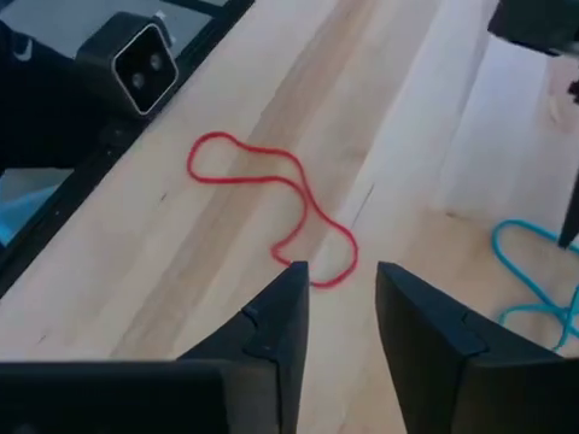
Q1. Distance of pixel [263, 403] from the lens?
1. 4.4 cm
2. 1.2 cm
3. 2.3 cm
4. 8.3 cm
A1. 1

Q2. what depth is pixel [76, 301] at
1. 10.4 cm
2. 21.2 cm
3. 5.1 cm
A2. 2

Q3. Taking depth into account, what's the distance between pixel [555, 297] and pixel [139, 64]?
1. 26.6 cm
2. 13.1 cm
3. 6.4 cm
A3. 1

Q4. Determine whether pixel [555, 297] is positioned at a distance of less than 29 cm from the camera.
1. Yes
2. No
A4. 1

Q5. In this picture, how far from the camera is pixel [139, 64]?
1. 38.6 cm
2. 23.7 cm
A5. 2

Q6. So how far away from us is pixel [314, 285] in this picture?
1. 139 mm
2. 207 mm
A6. 2

